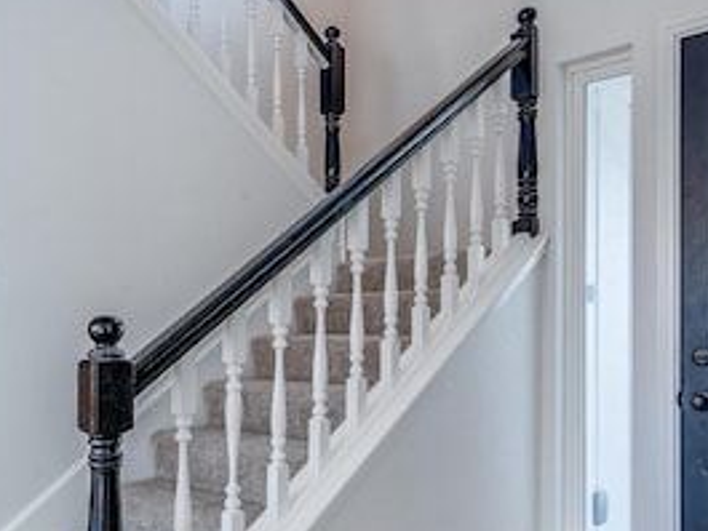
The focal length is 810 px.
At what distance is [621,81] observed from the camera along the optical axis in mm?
3050

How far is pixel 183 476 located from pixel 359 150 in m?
2.48

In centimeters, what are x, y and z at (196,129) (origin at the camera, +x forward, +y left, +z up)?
(309, 61, 51)

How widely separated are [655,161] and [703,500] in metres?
1.12

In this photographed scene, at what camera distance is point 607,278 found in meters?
3.03

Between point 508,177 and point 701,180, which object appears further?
point 508,177

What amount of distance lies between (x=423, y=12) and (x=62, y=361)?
2303mm

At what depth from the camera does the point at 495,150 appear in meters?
3.11

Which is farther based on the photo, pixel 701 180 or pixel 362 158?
pixel 362 158

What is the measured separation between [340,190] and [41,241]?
106 centimetres

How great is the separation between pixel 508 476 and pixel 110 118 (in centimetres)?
188

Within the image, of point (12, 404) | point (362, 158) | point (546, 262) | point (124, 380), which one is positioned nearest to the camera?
point (124, 380)

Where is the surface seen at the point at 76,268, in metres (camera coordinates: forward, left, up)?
(2.70, 0.95, -0.01)

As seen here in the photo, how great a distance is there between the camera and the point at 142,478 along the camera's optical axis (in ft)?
9.22

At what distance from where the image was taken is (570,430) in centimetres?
297

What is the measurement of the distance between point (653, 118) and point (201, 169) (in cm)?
162

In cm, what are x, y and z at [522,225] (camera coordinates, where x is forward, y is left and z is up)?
(308, -62, 14)

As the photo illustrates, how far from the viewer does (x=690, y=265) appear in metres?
2.69

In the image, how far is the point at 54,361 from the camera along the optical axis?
264 centimetres

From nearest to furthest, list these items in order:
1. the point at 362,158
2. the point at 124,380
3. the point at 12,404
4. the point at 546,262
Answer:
1. the point at 124,380
2. the point at 12,404
3. the point at 546,262
4. the point at 362,158

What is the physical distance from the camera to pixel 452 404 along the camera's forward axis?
261 cm

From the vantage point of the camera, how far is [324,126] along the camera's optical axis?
3997mm
